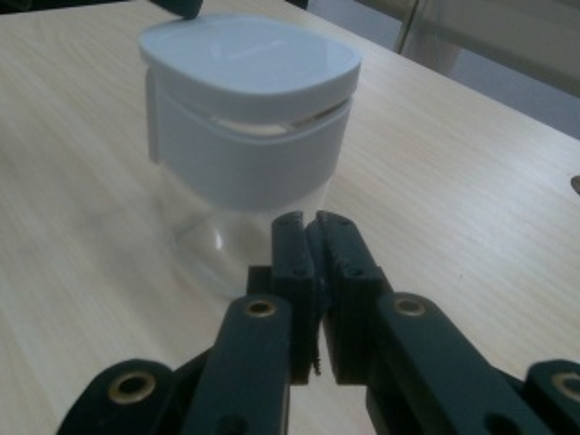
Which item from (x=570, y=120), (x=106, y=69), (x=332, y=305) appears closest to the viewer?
(x=332, y=305)

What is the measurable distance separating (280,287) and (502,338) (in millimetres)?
197

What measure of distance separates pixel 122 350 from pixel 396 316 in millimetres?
156

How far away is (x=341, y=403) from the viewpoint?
181mm

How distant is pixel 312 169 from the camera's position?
0.542 feet

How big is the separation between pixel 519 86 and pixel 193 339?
2.387 m

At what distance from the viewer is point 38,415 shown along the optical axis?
0.156 metres

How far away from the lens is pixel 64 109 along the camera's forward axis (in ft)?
1.012

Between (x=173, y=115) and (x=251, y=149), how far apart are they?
3.7 cm

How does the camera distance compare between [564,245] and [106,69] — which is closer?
[564,245]

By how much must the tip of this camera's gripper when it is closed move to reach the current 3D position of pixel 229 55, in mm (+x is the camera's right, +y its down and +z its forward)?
(-28, -71, 44)

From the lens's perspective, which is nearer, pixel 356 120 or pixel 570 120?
pixel 356 120

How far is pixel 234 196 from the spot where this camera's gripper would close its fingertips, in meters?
0.052

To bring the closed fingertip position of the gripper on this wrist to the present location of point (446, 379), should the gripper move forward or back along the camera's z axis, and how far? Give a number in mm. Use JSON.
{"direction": "back", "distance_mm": 61}

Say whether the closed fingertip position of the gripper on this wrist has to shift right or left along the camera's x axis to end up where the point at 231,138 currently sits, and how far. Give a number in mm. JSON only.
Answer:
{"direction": "left", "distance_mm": 25}

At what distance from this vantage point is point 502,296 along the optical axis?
0.800ft

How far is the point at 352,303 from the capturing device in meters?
0.075

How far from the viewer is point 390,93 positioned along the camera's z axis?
42.2 cm

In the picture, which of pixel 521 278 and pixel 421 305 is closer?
pixel 421 305

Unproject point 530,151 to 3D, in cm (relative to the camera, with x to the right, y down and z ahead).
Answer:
(22.6, -6.3, 38.1)

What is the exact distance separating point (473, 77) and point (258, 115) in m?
2.403

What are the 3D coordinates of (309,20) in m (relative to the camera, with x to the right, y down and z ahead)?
(0.026, -0.272, 0.544)

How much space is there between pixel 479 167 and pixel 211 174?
10.77 inches

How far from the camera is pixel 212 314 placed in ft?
0.662

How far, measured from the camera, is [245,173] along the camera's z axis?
0.147 metres

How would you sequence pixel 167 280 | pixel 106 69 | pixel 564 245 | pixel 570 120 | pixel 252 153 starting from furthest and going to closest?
1. pixel 570 120
2. pixel 106 69
3. pixel 564 245
4. pixel 167 280
5. pixel 252 153

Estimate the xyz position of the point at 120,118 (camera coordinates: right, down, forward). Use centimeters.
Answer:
(-13.7, -8.0, 31.1)
